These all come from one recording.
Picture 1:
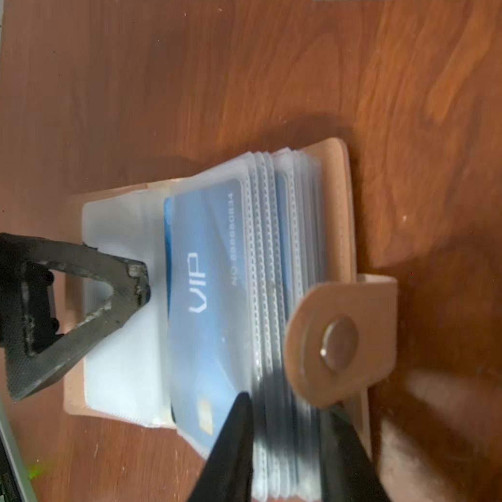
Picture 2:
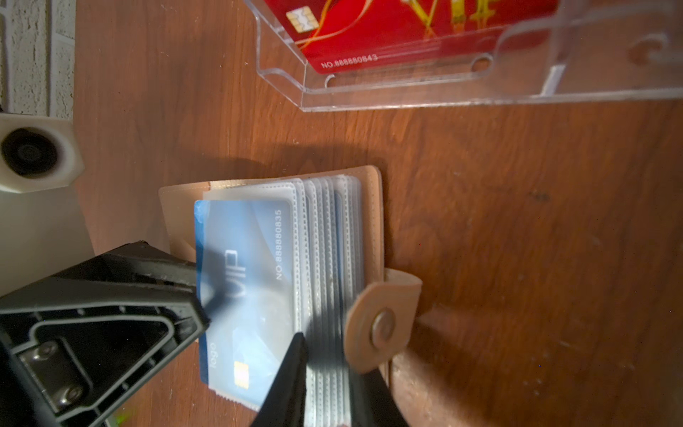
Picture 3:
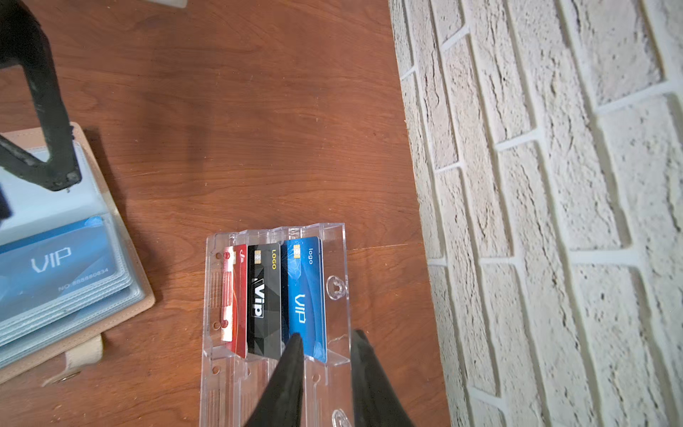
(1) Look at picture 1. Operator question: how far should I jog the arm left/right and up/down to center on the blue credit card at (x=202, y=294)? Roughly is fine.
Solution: Jog 0.03 m left and 0.02 m up.
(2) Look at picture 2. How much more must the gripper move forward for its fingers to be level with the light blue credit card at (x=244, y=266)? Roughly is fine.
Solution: The light blue credit card at (x=244, y=266): 0.02 m.
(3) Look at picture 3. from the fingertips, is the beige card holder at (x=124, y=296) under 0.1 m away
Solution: nope
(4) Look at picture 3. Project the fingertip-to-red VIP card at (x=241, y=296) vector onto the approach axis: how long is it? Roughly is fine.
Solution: 0.09 m or so.
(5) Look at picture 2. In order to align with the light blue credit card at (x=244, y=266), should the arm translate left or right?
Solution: Hmm, left.
